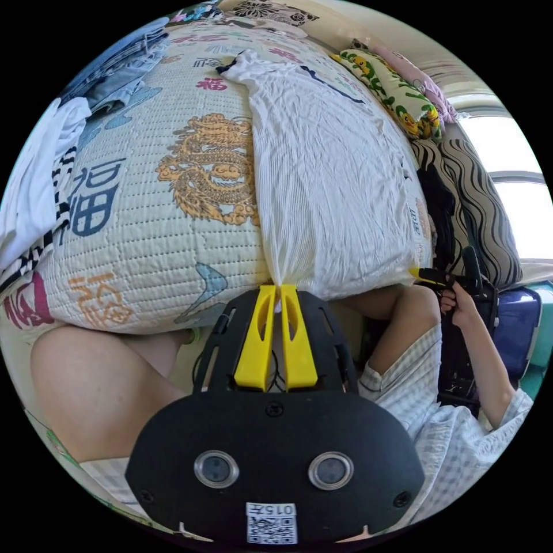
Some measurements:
Q: Depth estimate for pixel (153, 329), please.
A: ~5.5in
Q: Could you estimate how far pixel (336, 374) is from the camera?
A: ~2.4in
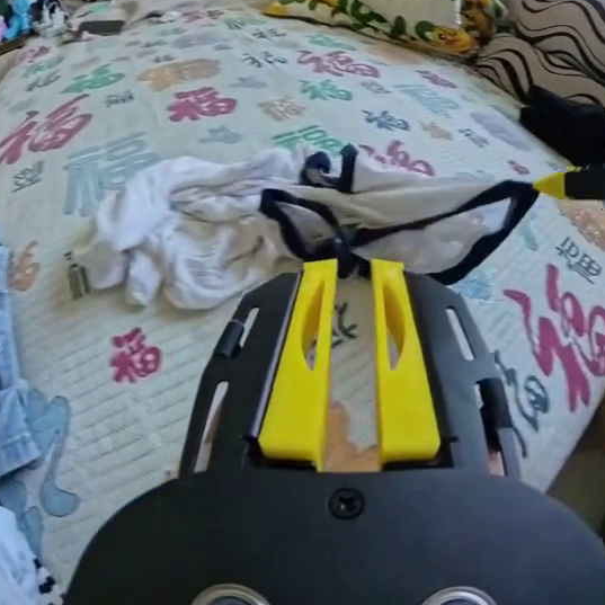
Q: Depth estimate for pixel (323, 104), please.
A: ~18.5in
Q: Could you estimate how far pixel (522, 101) is from the camera?
A: ~28.0in
